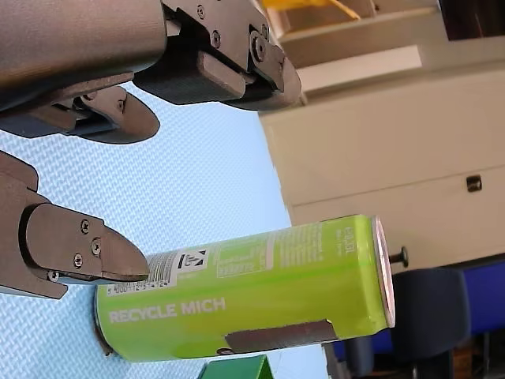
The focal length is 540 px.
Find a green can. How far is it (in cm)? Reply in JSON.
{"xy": [311, 283], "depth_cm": 21.9}
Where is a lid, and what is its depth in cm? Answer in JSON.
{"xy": [379, 240], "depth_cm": 22.6}
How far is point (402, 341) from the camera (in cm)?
223.0
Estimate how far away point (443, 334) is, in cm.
214.7
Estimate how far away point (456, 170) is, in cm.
225.1
